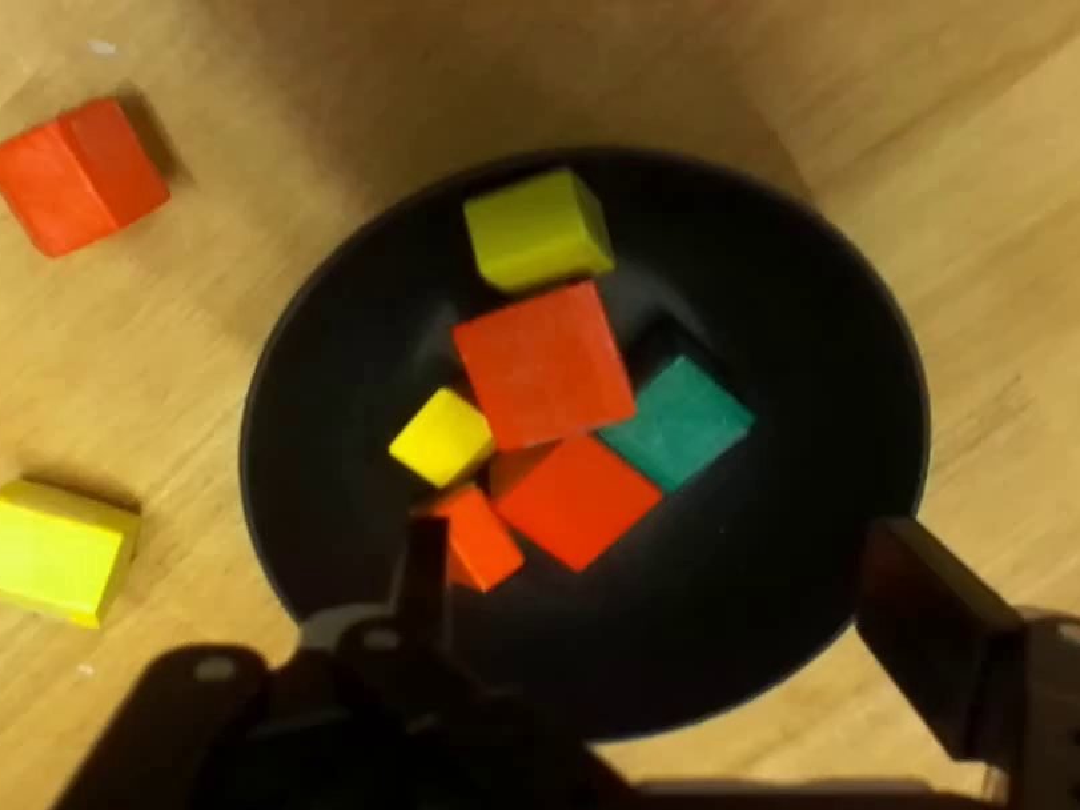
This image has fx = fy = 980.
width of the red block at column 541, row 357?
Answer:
0.039 meters.
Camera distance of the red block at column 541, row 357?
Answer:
0.253 meters.
